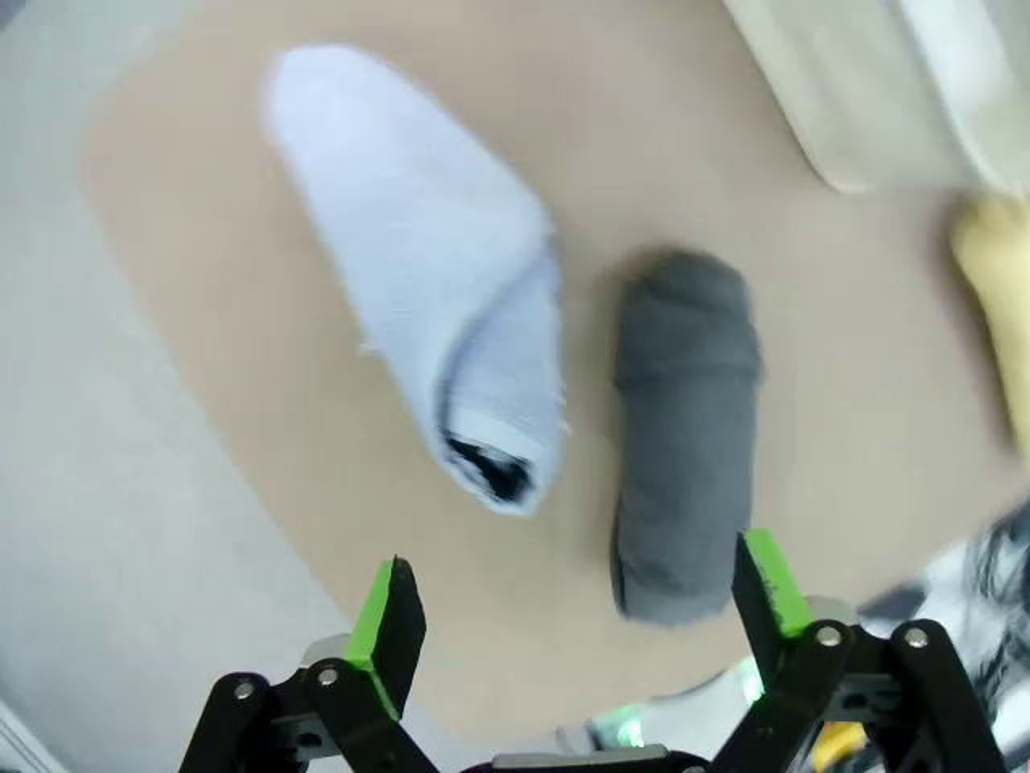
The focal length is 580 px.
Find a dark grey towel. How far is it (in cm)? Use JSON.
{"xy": [688, 361], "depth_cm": 26.4}
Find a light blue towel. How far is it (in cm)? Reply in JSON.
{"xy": [435, 234], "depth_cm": 19.4}
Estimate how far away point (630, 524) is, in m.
0.310
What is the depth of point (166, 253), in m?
0.322
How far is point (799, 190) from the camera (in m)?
0.299
